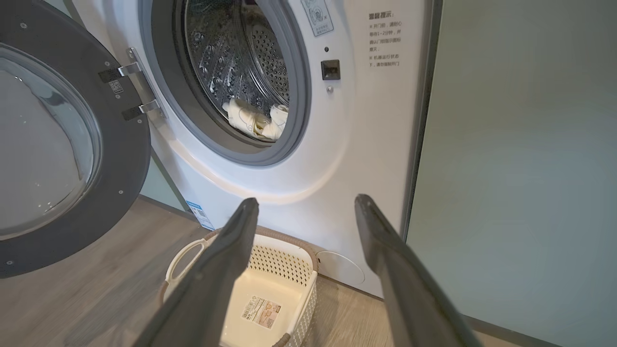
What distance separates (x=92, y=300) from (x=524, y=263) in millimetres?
992

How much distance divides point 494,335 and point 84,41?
0.898 metres

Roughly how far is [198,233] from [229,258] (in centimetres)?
82.5

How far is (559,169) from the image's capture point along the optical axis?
208 mm

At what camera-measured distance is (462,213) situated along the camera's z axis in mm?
283

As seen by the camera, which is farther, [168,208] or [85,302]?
[168,208]

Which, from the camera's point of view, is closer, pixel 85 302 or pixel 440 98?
pixel 440 98

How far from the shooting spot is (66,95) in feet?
1.192

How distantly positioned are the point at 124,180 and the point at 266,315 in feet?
1.369

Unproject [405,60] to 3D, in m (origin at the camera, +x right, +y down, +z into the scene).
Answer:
(0.091, -0.105, 0.215)

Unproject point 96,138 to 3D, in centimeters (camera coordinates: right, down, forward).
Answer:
(-37.6, -6.5, 40.9)

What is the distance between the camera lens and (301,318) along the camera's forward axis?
1.273 ft

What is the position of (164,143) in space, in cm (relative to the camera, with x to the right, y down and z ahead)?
(-32.8, -7.0, 53.9)

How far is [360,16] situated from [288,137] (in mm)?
193

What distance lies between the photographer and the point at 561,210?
227 mm

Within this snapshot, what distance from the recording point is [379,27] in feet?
0.683

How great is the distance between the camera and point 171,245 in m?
0.779

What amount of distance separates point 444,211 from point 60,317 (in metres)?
0.988

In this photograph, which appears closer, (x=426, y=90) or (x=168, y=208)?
(x=426, y=90)

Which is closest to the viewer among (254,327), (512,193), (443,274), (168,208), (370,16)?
(370,16)

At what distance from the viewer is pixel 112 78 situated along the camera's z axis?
16.07 inches

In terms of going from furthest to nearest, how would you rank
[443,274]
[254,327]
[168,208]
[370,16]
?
[168,208]
[254,327]
[443,274]
[370,16]

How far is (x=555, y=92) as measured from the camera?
6.99 inches
